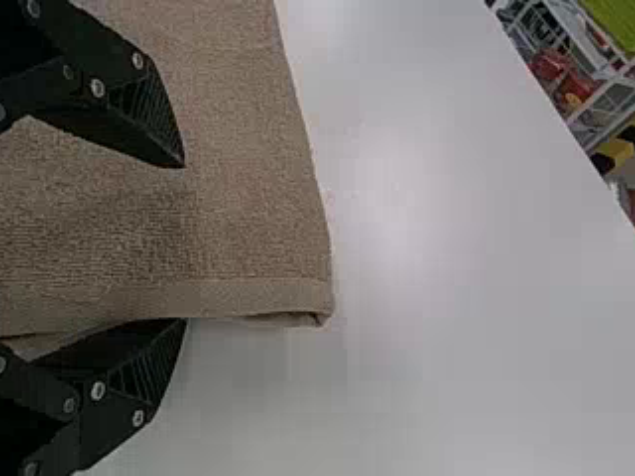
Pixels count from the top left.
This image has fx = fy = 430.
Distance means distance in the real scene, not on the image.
distance from point (401, 338) to point (499, 90) = 0.34 meters
point (584, 159) depth from viewpoint = 0.44 meters
point-to-point distance point (546, 213)–point (584, 159) = 0.13 meters
point (227, 92) to point (441, 80) straight line = 0.25 meters
